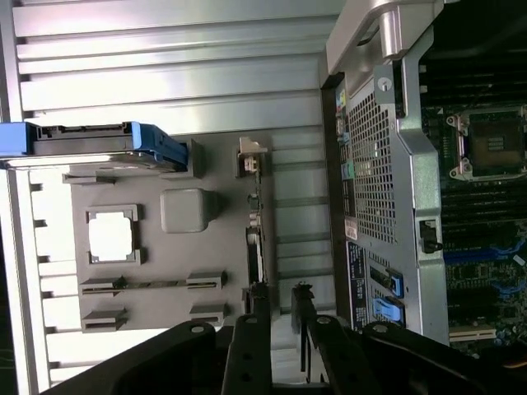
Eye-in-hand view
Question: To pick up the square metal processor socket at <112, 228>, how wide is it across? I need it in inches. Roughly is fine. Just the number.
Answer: 2

